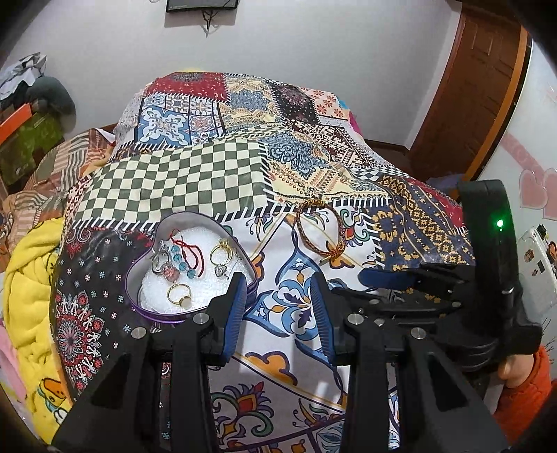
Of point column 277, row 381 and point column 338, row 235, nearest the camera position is point column 277, row 381.
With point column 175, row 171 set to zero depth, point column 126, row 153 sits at nine centimetres.
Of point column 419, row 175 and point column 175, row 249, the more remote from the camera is point column 419, row 175.
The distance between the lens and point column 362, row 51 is one hundred ten centimetres.
